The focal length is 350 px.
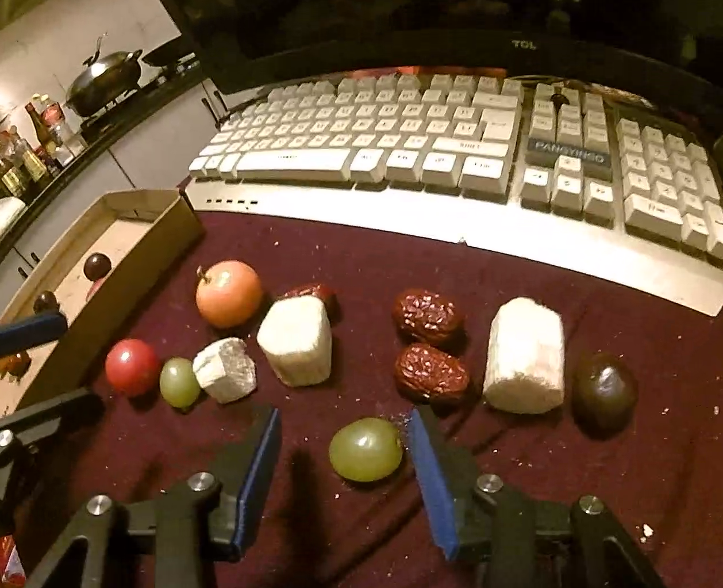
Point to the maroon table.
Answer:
(635, 523)

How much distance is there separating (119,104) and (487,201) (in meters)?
1.314

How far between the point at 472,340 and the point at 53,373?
234 mm

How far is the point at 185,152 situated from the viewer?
0.928 metres

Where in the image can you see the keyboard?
(405,144)

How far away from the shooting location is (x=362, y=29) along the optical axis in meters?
0.239

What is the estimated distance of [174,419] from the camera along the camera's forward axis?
0.469 feet

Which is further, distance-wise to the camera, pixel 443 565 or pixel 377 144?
pixel 377 144

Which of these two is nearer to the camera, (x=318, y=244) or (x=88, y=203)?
(x=318, y=244)

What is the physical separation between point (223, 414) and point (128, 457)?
2.46 inches

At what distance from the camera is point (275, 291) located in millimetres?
182

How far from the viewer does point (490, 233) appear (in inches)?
6.70

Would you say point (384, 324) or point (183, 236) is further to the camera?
point (183, 236)

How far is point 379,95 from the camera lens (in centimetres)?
23.6

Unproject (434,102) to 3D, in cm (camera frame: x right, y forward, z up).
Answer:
(5.1, 21.5, 13.2)

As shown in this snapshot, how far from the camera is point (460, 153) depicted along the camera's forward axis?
0.602 ft

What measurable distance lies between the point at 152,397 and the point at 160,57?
1366mm

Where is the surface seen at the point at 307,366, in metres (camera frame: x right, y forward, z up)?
(-0.020, 0.130, -0.027)

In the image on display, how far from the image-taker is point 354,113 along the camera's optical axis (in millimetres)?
239
